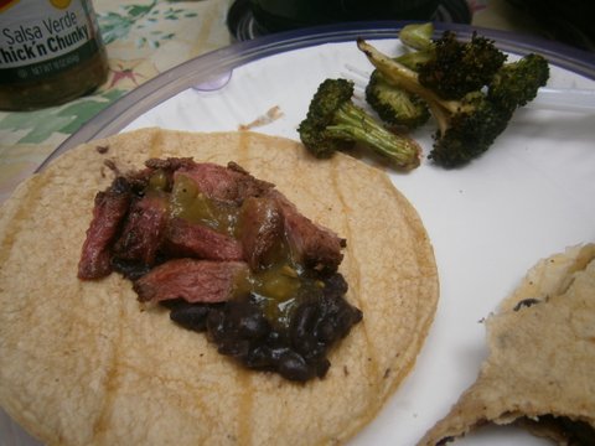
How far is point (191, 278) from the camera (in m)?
0.12
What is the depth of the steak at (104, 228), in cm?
14.9
